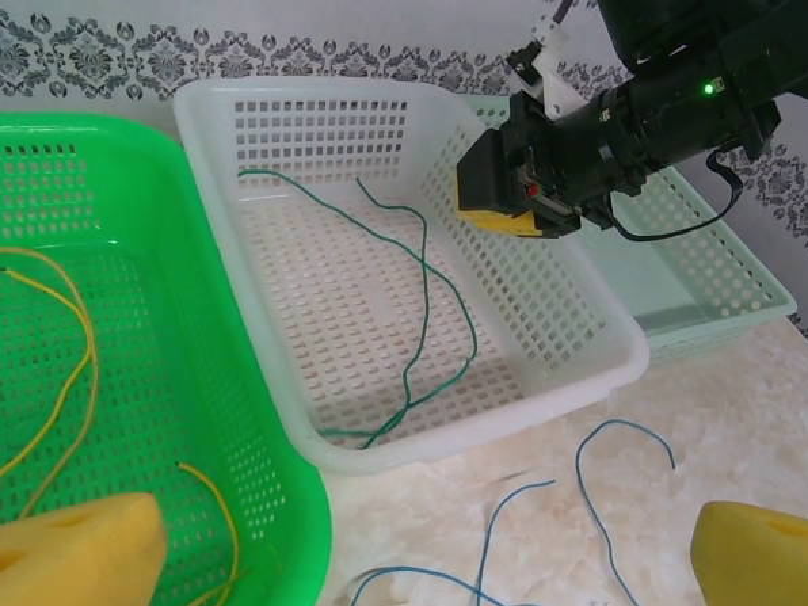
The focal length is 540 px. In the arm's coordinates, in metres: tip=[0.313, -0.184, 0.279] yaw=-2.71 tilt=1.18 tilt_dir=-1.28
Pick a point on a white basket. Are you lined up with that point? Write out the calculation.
White basket: pixel (542, 407)
Where the gripper would land if it went straight down: below the picture
Gap right in the picture: about 0.121 m
Gap up in the picture: about 0.135 m
Picture right, in the arm's axes = (cos(yaw), sin(yaw)) = (cos(-2.71), sin(-2.71)) = (-0.908, -0.418)
Picture up, in the arm's axes = (-sin(yaw), cos(yaw)) = (0.418, -0.908)
Move = gap right * picture right + gap up * picture up = 0.121 * (-0.908, -0.418) + 0.135 * (0.418, -0.908) = (-0.053, -0.173) m
Goal = tip + move = (0.313, -0.184) + (-0.053, -0.173) = (0.260, -0.357) m
Length of the move = sqrt((-0.053)^2 + (-0.173)^2) = 0.181 m
Lined up (within 0.02 m)? 0.181 >= 0.02, so no
